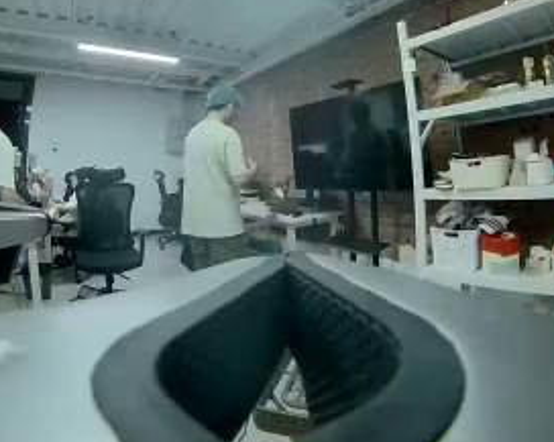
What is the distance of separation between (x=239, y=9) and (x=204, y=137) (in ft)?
6.331

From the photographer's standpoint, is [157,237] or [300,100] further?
[157,237]

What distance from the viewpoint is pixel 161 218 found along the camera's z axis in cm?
453.6

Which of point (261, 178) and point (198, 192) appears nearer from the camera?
point (198, 192)

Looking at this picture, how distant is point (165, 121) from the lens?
5023 millimetres

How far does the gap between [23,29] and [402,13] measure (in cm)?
399.9

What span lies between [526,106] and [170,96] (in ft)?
16.846

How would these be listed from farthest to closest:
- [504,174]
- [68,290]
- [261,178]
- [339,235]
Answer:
[261,178]
[68,290]
[339,235]
[504,174]

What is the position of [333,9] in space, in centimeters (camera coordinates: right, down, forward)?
(53.4, -194.2, 235.6)

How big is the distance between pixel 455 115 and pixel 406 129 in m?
0.432

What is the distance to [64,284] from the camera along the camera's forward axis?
2.849 m

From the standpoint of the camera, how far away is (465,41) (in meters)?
1.351

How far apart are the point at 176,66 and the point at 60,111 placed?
6.684 ft

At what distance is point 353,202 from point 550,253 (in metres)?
1.421

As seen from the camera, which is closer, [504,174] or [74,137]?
[504,174]

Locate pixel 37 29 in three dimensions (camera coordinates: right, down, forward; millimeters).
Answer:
(-2776, -1872, 2482)

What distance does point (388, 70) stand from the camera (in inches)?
88.33

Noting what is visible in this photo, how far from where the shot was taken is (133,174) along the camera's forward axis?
488.6cm

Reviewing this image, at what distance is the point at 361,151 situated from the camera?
6.766 ft

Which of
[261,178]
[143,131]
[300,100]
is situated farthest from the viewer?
[143,131]

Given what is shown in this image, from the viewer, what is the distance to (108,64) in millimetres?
3846

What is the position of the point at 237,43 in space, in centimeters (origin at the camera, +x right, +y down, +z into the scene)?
(-57.6, -234.7, 364.3)

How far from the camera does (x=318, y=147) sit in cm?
236.6
